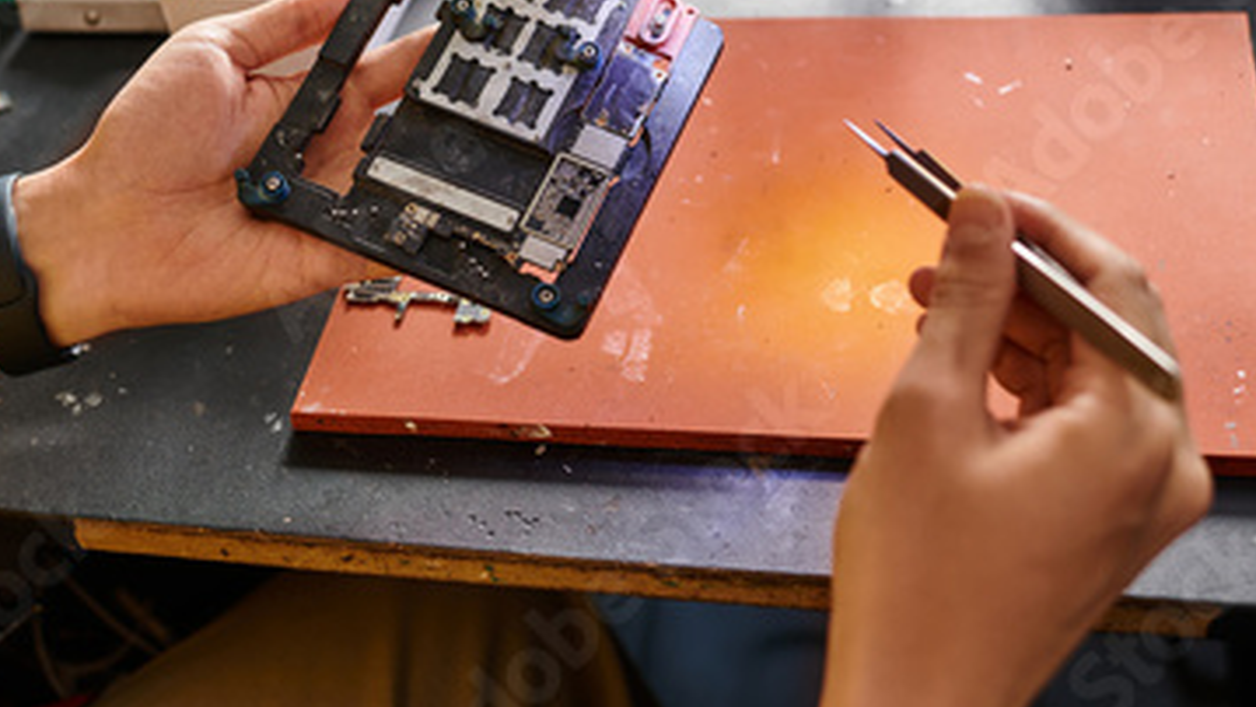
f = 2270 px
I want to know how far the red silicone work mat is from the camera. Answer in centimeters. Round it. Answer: 75 centimeters
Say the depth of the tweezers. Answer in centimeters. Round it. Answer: 60 centimeters
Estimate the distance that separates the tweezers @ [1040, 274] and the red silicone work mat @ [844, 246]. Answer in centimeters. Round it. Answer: 15 centimeters
